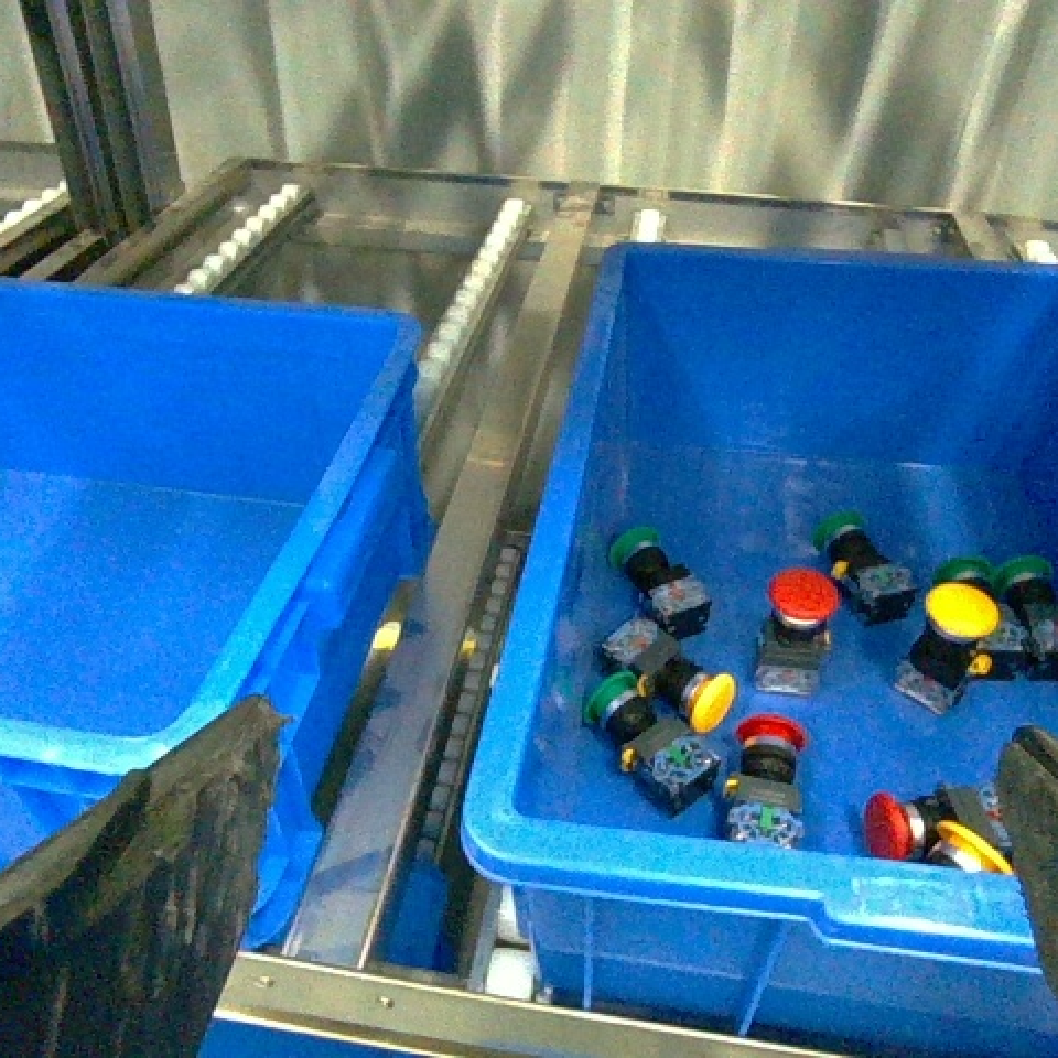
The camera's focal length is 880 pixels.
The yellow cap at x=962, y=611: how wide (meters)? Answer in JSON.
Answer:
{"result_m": 0.042}
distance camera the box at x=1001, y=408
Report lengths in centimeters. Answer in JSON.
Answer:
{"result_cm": 68.4}
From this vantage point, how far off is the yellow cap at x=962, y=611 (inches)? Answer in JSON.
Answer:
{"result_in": 20.5}
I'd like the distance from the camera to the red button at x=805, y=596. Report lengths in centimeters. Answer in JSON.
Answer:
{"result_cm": 53.6}
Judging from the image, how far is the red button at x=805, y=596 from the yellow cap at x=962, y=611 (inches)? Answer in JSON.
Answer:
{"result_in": 3.6}
